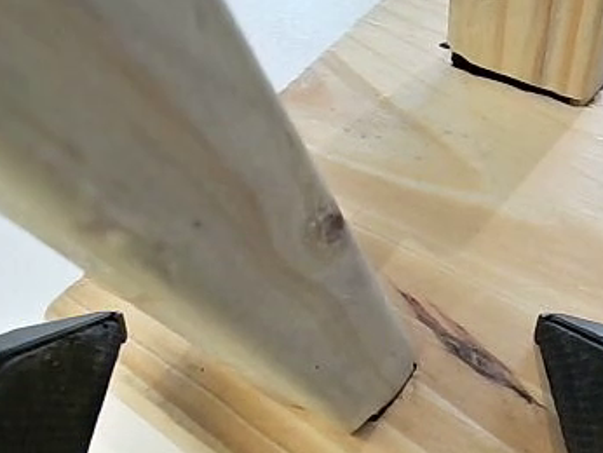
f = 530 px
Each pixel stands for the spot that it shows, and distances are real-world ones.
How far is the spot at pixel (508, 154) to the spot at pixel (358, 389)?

0.080 m

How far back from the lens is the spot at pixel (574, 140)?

0.137 m

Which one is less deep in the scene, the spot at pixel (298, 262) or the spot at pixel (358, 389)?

The spot at pixel (298, 262)

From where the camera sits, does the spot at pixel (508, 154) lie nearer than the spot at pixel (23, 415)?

No

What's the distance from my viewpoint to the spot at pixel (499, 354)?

0.103 m

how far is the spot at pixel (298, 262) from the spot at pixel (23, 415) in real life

0.044 m

